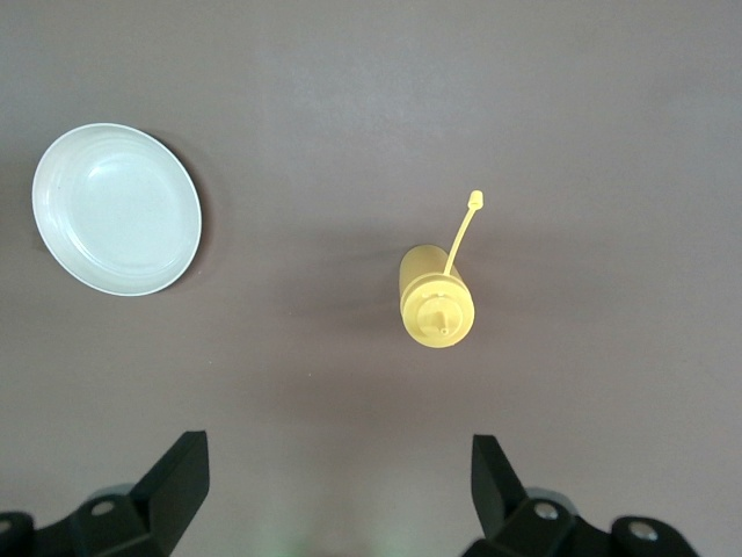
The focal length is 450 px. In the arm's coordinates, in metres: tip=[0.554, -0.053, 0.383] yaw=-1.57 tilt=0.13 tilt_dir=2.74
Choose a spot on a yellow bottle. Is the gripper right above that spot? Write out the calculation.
Yellow bottle: pixel (436, 306)
Spot straight below the gripper: (377, 254)
Offset right in the picture ≈ 0.054 m
Offset up in the picture ≈ -0.013 m
Picture right, in the arm's axes = (cos(yaw), sin(yaw)) = (cos(-1.57), sin(-1.57)) = (0.001, -1.000)
Picture up, in the arm's axes = (-sin(yaw), cos(yaw)) = (1.000, 0.001)
Move = offset right × picture right + offset up × picture up = 0.054 × (0.001, -1.000) + (-0.013) × (1.000, 0.001) = (-0.013, -0.054) m
New position = tip + move = (0.554, -0.053) + (-0.013, -0.054) = (0.541, -0.107) m
Length of the move = √((-0.013)² + (-0.054)²) = 0.056 m
Lined up (within 0.02 m)? 0.056 ≥ 0.02, so no
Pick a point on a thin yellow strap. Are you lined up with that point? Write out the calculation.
Thin yellow strap: pixel (475, 200)
Spot straight below the gripper: (377, 254)
Offset right in the picture ≈ 0.080 m
Offset up in the picture ≈ 0.075 m
Picture right, in the arm's axes = (cos(yaw), sin(yaw)) = (cos(-1.57), sin(-1.57)) = (0.001, -1.000)
Picture up, in the arm's axes = (-sin(yaw), cos(yaw)) = (1.000, 0.001)
Move = offset right × picture right + offset up × picture up = 0.080 × (0.001, -1.000) + 0.075 × (1.000, 0.001) = (0.075, -0.080) m
New position = tip + move = (0.554, -0.053) + (0.075, -0.080) = (0.629, -0.133) m
Length of the move = √(0.075² + (-0.080)²) = 0.110 m
Lined up (within 0.02 m)? 0.110 ≥ 0.02, so no
